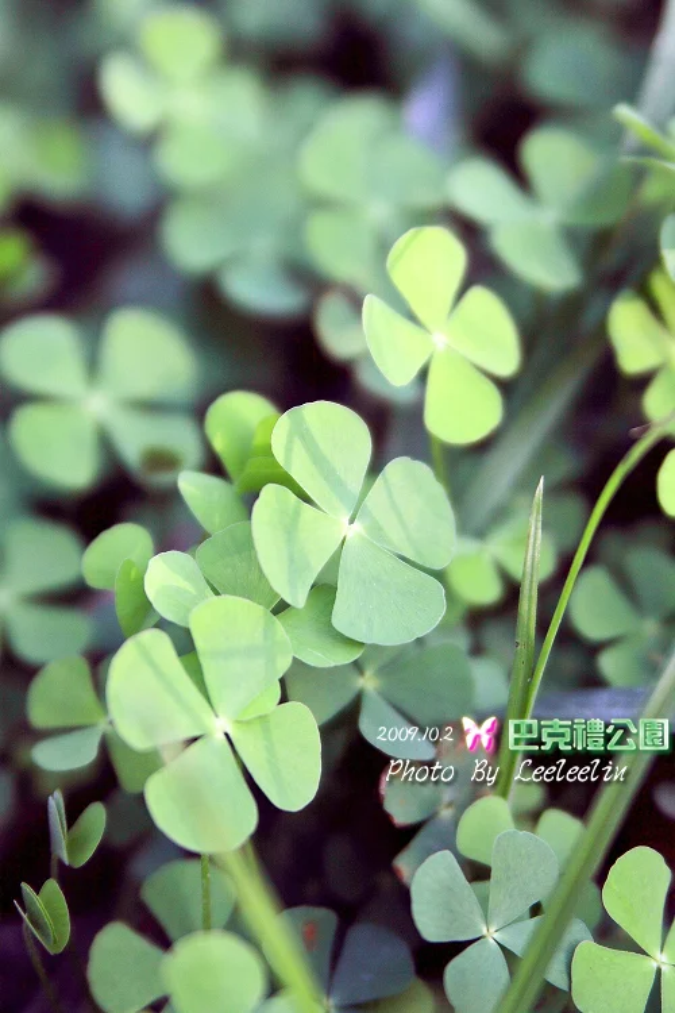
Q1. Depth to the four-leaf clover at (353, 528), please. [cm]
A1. 15.4 cm

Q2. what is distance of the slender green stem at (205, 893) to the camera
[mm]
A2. 136 mm

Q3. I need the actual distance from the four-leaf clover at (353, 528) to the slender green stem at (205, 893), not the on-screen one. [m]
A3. 0.046 m

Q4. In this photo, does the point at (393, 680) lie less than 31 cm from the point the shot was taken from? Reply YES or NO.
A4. YES

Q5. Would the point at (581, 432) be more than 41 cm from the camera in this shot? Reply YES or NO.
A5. NO

